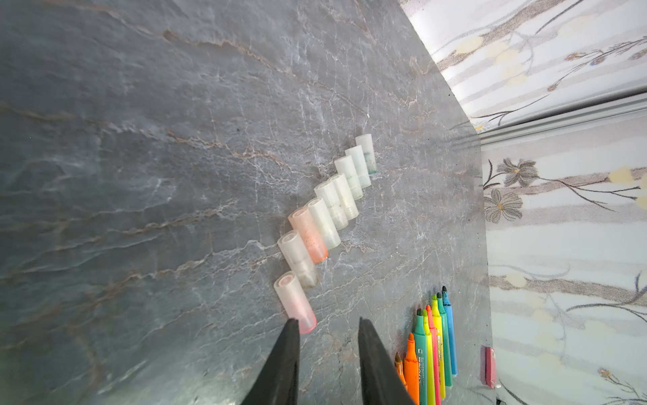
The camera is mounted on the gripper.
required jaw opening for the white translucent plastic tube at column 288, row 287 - 1.5 cm
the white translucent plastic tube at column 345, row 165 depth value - 19.1 cm
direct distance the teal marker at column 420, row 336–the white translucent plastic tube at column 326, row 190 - 21.4 cm
